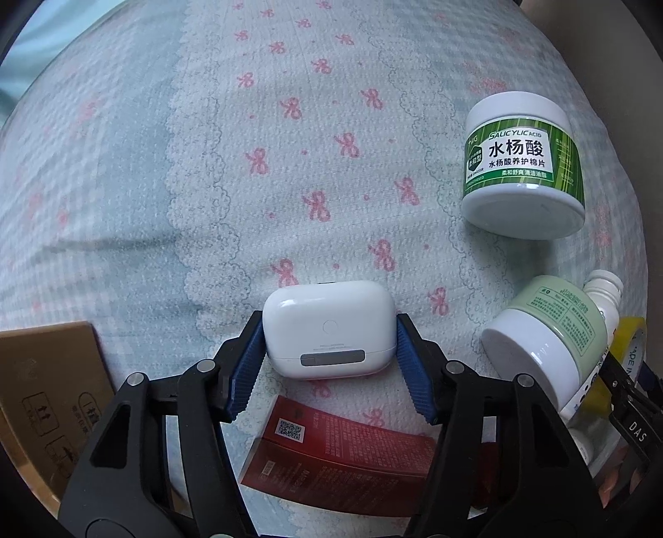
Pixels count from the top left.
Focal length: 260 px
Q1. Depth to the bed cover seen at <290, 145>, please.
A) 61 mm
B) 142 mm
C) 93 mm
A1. B) 142 mm

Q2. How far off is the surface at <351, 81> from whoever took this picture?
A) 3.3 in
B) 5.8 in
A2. B) 5.8 in

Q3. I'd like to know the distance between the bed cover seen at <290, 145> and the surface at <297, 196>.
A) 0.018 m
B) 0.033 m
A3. B) 0.033 m

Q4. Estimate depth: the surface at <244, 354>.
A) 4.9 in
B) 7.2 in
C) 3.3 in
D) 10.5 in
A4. C) 3.3 in

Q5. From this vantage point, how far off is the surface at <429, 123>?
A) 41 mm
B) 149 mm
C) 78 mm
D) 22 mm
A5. B) 149 mm

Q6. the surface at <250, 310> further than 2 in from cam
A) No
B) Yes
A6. B) Yes

